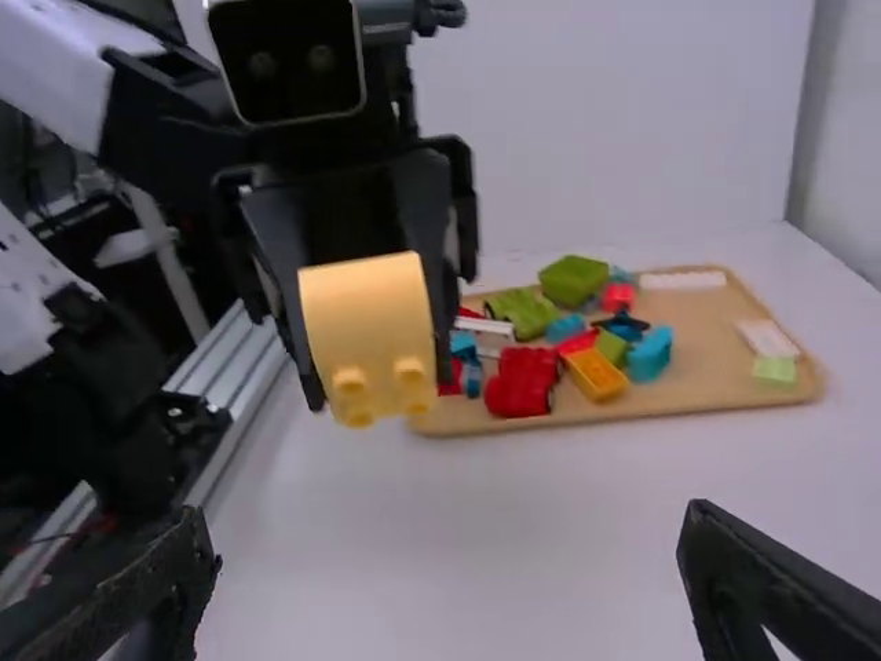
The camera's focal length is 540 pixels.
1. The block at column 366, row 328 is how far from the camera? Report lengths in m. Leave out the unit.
0.13
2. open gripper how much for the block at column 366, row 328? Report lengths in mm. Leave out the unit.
30
